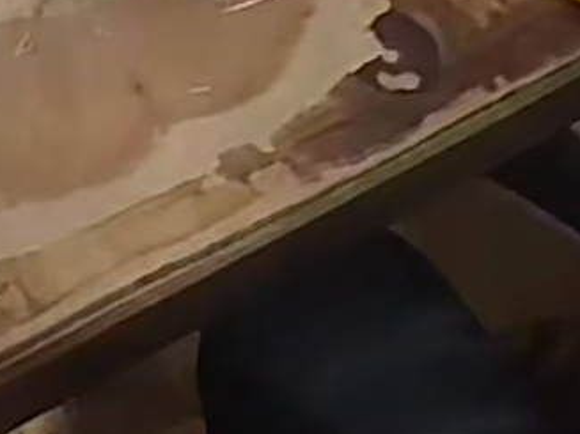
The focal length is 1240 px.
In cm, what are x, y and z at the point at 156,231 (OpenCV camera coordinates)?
(-4.2, 0.4, 38.6)

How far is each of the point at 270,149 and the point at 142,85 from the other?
0.164ft

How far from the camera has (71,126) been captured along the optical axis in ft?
1.330

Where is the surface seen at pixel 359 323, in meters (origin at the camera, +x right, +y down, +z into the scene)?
(0.024, 0.037, 0.433)

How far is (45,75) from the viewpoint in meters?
0.415

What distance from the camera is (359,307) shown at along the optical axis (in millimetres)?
435

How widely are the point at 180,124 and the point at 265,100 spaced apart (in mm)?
29

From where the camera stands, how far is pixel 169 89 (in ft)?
1.353

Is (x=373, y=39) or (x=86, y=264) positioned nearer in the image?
(x=86, y=264)

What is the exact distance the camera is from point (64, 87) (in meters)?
0.413

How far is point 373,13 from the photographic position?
1.390ft

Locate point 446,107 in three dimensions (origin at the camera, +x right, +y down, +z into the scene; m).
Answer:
(0.051, -0.036, 0.404)

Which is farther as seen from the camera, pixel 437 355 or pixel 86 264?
pixel 437 355

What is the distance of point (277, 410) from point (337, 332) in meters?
0.035

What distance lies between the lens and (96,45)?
0.421 metres

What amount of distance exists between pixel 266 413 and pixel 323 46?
0.131 m

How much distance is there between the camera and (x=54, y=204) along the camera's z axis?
391mm

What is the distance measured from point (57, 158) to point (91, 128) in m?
0.015

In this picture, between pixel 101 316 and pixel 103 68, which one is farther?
pixel 103 68

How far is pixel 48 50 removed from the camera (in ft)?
1.377

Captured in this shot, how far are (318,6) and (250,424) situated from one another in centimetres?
15.1
